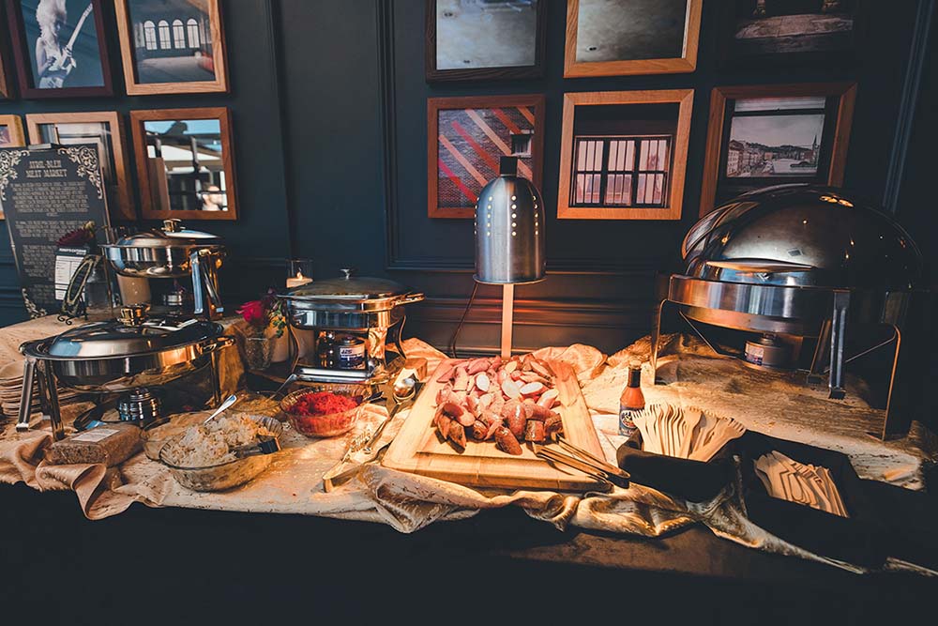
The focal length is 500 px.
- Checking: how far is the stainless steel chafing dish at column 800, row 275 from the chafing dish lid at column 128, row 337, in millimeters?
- Somewhere around 1432 millimeters.
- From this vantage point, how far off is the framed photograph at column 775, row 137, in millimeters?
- I'd estimate 1527 millimeters.
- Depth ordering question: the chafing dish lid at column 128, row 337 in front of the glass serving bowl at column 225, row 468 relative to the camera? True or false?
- False.
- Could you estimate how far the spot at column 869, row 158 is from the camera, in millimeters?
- Its depth is about 1489 millimeters.
